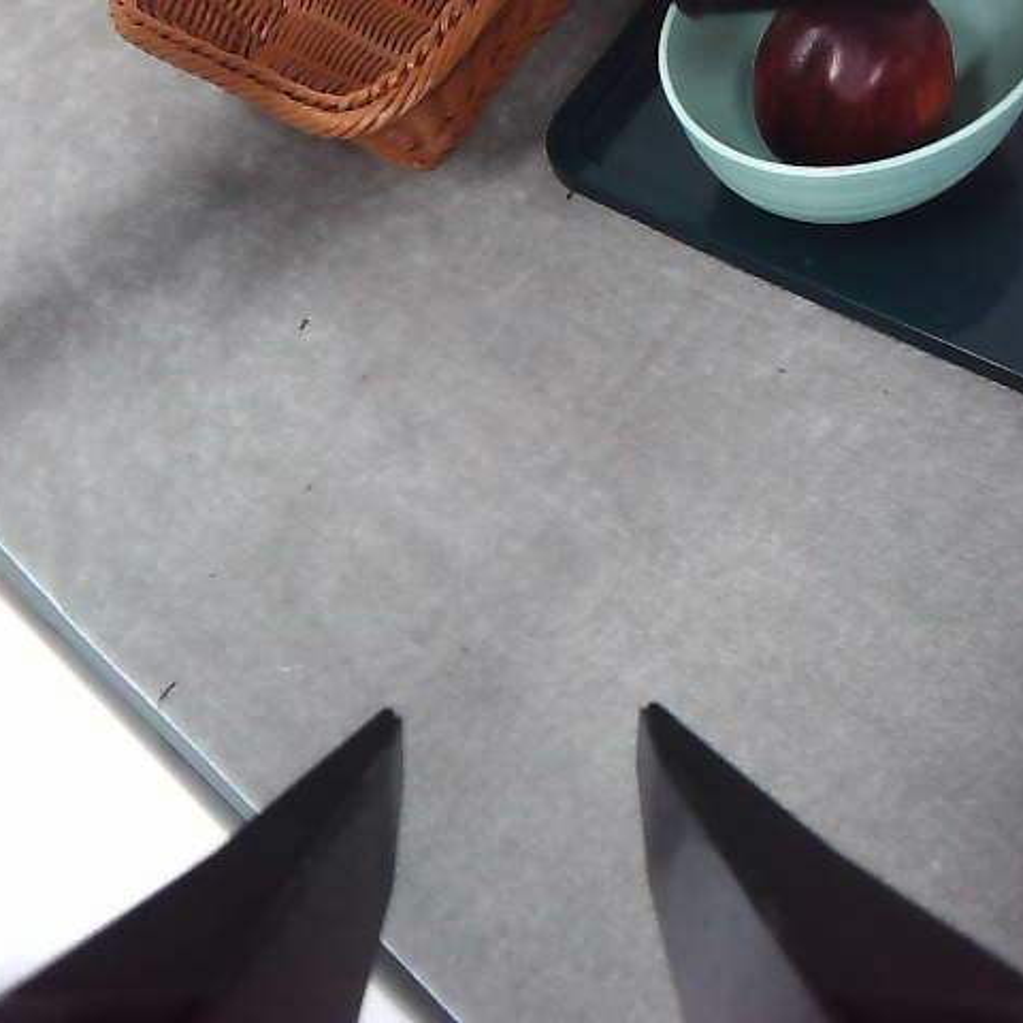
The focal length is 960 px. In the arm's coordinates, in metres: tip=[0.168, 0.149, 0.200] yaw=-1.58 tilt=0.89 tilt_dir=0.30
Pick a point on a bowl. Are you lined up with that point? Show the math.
Bowl: at (840, 190)
Going straight down, the gripper lands at: (735, 880)
Gap right in the picture ≈ 0.056 m
Gap up in the picture ≈ 0.183 m
Picture right, in the arm's axes = (cos(yaw), sin(yaw)) = (cos(-1.58), sin(-1.58)) = (-0.009, -1.000)
Picture up, in the arm's axes = (-sin(yaw), cos(yaw)) = (1.000, -0.009)
Move = gap right · picture right + gap up · picture up = 0.056 · (-0.009, -1.000) + 0.183 · (1.000, -0.009) = (0.182, -0.058) m
New position = tip + move = (0.168, 0.149) + (0.182, -0.058) = (0.350, 0.091) m
Length of the move = √(0.182² + (-0.058)²) = 0.191 m
Lined up (within 0.02 m)? 0.191 ≥ 0.02, so no
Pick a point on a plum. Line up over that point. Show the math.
Plum: at (855, 79)
Going straight down, the gripper lands at: (735, 880)
Gap right in the picture ≈ 0.066 m
Gap up in the picture ≈ 0.223 m
Picture right, in the arm's axes = (cos(yaw), sin(yaw)) = (cos(-1.58), sin(-1.58)) = (-0.009, -1.000)
Picture up, in the arm's axes = (-sin(yaw), cos(yaw)) = (1.000, -0.009)
Move = gap right · picture right + gap up · picture up = 0.066 · (-0.009, -1.000) + 0.223 · (1.000, -0.009) = (0.222, -0.068) m
New position = tip + move = (0.168, 0.149) + (0.222, -0.068) = (0.390, 0.081) m
Length of the move = √(0.222² + (-0.068)²) = 0.232 m
Already lined up (within 0.02 m)? 0.232 ≥ 0.02, so no
